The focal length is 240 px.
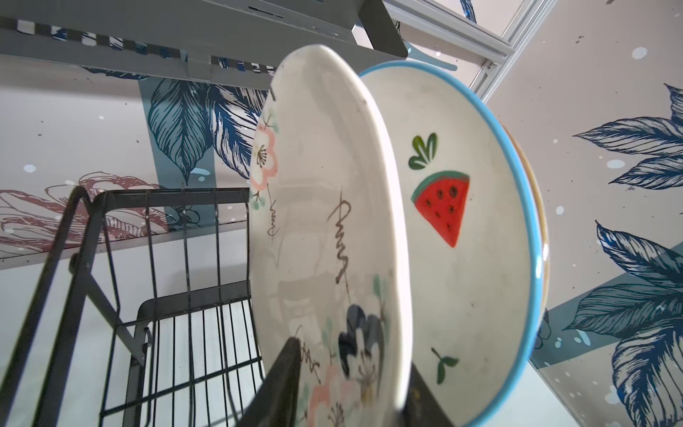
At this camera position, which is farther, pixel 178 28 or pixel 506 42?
pixel 506 42

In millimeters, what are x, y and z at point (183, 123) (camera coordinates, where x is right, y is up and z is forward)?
(-233, 118, 358)

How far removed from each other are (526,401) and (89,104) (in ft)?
2.68

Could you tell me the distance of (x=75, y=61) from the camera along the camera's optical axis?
15.6 centimetres

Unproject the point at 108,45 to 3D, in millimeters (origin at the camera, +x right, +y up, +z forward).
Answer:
(-155, 102, 160)

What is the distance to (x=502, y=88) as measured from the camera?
0.55m

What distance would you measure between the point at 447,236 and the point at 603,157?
0.53 metres

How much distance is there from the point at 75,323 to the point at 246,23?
201mm

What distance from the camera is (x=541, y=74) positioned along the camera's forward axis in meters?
0.48

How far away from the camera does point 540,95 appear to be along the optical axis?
19.27 inches

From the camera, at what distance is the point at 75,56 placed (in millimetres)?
155

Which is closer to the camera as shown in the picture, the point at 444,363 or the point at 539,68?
the point at 444,363

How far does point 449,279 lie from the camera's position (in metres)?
0.12

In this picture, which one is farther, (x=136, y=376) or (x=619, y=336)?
(x=619, y=336)

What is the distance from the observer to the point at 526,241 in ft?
0.27

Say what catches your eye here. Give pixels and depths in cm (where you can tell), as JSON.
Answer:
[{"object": "blue-rimmed watermelon plate", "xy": [461, 277], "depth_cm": 11.0}, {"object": "cream flower plate", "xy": [317, 221]}]

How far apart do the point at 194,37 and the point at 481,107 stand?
0.609 ft

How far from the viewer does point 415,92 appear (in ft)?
0.39
